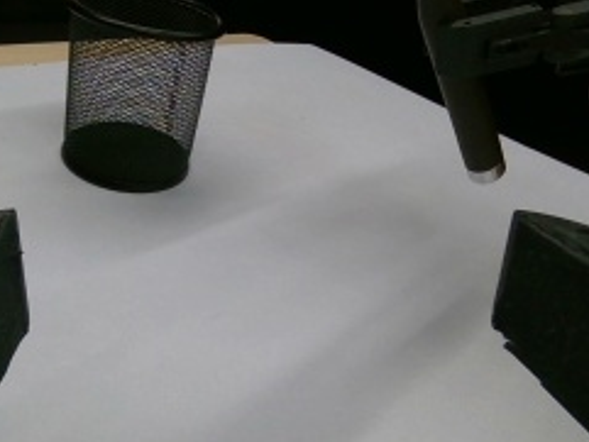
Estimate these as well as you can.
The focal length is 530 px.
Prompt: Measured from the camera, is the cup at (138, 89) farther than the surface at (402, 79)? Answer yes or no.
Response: no

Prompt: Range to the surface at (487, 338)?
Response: ~300 millimeters

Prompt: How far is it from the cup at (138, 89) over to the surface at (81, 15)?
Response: ~45 millimeters

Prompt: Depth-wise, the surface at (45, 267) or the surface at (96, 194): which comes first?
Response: the surface at (45, 267)

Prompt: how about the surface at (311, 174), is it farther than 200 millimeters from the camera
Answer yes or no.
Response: yes

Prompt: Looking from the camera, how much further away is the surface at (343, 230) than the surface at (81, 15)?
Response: ~92 millimeters

